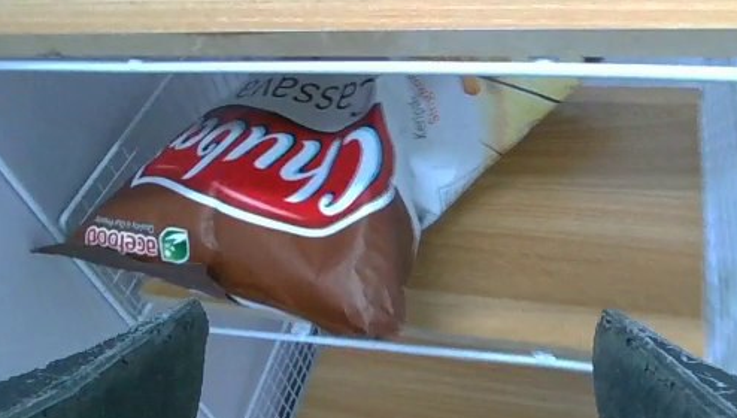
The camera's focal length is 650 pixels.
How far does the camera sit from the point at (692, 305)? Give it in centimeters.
Approx. 27.4 cm
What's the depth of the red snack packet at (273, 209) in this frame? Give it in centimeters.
Approx. 24.5 cm
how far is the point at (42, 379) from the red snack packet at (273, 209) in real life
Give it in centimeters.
Approx. 14.9 cm
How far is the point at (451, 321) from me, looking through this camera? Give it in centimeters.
Approx. 29.9 cm
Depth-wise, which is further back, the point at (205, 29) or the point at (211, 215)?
The point at (211, 215)
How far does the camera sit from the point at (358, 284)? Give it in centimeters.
Approx. 23.1 cm
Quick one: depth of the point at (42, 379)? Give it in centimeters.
Approx. 9.8 cm
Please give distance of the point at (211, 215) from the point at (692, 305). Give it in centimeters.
Approx. 21.0 cm
